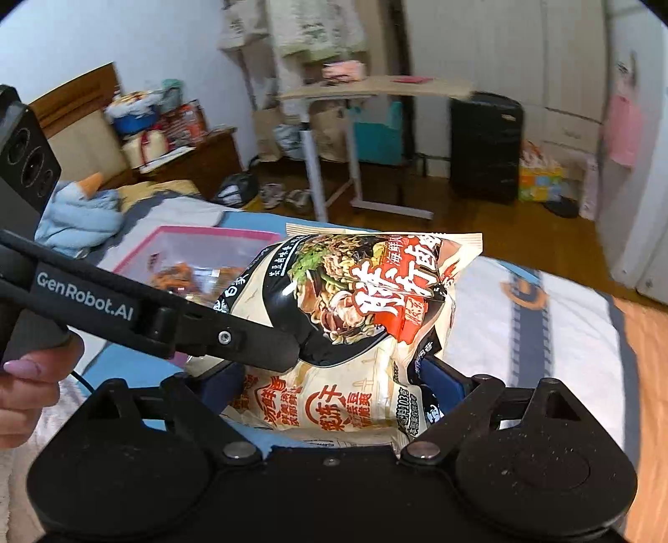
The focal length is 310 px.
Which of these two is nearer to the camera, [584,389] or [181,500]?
[181,500]

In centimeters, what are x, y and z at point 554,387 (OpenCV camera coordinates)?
(7.0, 3.1, 7.6)

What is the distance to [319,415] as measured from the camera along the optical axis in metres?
0.12

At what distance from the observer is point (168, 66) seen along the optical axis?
111.0 centimetres

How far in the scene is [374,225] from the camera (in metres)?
1.37

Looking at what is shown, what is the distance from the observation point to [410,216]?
1.39 m

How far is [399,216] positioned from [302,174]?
2.389ft

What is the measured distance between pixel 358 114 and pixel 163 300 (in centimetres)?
170.2

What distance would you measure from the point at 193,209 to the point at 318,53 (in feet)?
3.11

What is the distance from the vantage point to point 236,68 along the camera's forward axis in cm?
145.9

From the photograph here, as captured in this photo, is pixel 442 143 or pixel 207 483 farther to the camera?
pixel 442 143

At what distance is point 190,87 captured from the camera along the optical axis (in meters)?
1.27

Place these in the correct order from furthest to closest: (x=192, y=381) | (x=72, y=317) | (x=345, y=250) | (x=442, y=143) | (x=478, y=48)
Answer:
(x=442, y=143) > (x=478, y=48) > (x=345, y=250) > (x=192, y=381) > (x=72, y=317)

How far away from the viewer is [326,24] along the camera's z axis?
3.471 feet

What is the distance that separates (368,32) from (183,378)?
1.83 m

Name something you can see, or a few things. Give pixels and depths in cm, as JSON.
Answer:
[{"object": "rolling table", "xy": [390, 87], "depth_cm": 75.4}, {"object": "black suitcase", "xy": [487, 146], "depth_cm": 119.8}, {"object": "pink box", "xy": [200, 234], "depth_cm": 50.5}, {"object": "blue plush", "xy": [80, 209], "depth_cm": 70.9}]

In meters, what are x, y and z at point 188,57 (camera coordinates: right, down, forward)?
(-0.762, -1.237, 1.177)

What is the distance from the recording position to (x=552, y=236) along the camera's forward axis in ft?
3.80
